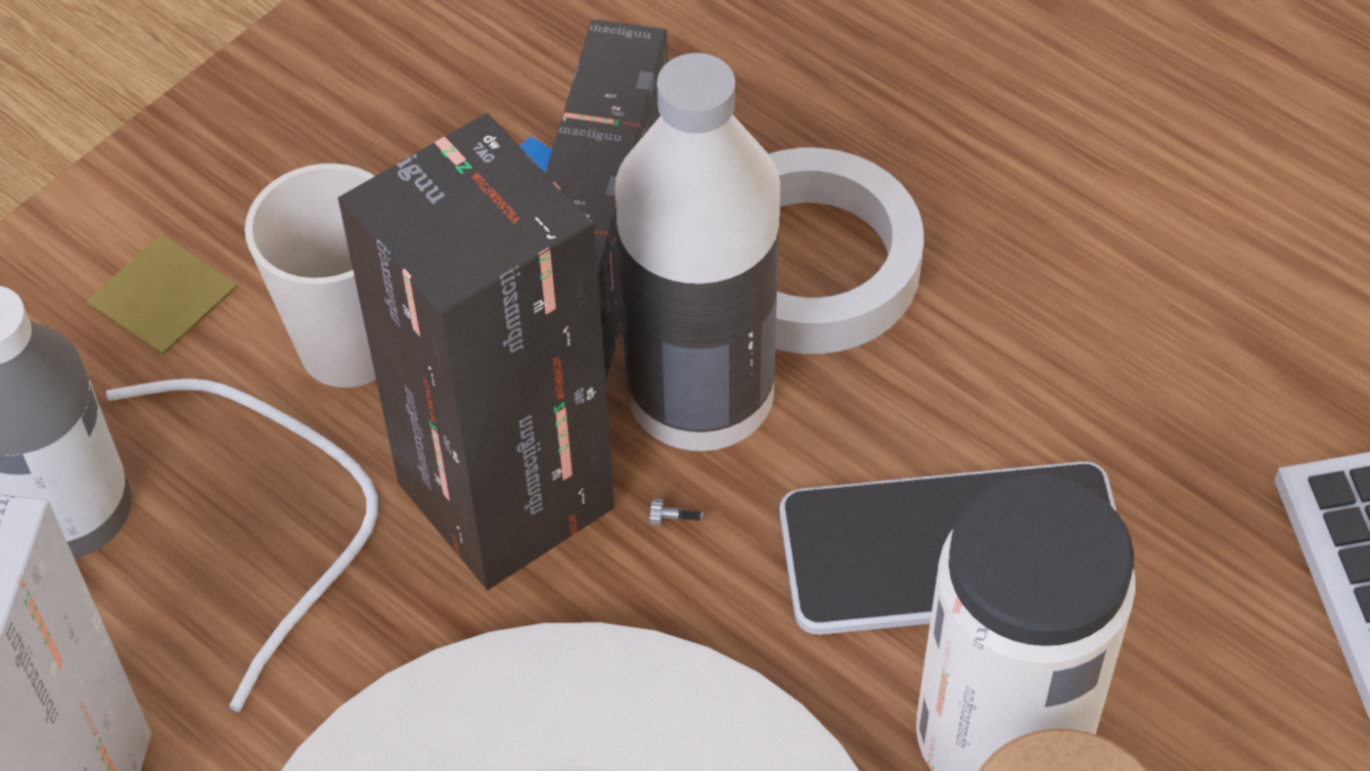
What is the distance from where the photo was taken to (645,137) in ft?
3.103

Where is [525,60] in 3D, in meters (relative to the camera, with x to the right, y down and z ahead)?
(-0.081, -0.165, 1.199)

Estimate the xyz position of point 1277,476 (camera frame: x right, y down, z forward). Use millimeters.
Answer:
(262, 40, 1041)

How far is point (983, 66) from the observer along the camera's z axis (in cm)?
119.3

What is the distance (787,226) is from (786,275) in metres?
0.030

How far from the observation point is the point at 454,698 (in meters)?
0.975

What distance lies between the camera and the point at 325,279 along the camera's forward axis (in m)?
1.005

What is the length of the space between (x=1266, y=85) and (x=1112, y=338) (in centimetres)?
18.1

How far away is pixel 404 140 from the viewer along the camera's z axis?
1.170 metres

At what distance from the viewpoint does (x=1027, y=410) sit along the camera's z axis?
1072 millimetres

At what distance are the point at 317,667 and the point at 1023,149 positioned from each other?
43.0cm

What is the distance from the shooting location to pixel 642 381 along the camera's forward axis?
1037mm

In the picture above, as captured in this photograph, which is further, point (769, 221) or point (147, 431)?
point (147, 431)

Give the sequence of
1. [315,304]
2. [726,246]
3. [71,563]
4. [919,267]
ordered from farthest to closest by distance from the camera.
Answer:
1. [919,267]
2. [315,304]
3. [726,246]
4. [71,563]

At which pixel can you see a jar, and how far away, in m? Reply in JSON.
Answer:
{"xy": [1024, 618], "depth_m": 0.839}

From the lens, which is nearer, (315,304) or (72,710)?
(72,710)

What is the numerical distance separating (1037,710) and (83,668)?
35.9 cm

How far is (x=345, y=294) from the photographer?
1.015 m
